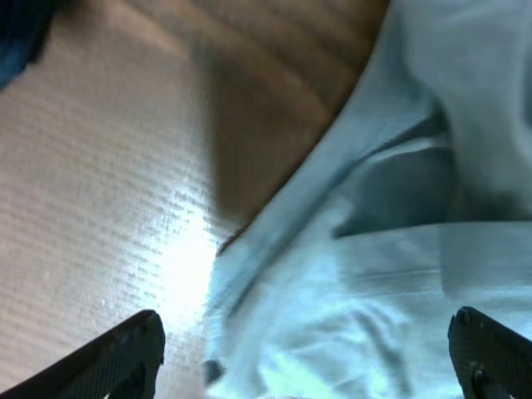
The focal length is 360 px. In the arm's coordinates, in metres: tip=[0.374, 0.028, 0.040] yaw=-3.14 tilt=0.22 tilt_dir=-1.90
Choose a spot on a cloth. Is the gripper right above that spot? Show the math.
Cloth: pixel (468, 198)
Where the gripper would land: (296, 254)
Gap right in the picture ~ 0.067 m
Gap up in the picture ~ 0.023 m
Picture right, in the arm's axes = (cos(yaw), sin(yaw)) = (cos(-3.14), sin(-3.14)) = (-1.000, -0.002)
Picture up, in the arm's axes = (-sin(yaw), cos(yaw)) = (0.002, -1.000)
Move = gap right * picture right + gap up * picture up = 0.067 * (-1.000, -0.002) + 0.023 * (0.002, -1.000) = (-0.067, -0.023) m
Goal = tip + move = (0.374, 0.028) + (-0.067, -0.023) = (0.307, 0.005) m
Length of the move = sqrt((-0.067)**2 + (-0.023)**2) = 0.071 m
Lined up (within 0.02 m)? 0.071 >= 0.02, so no
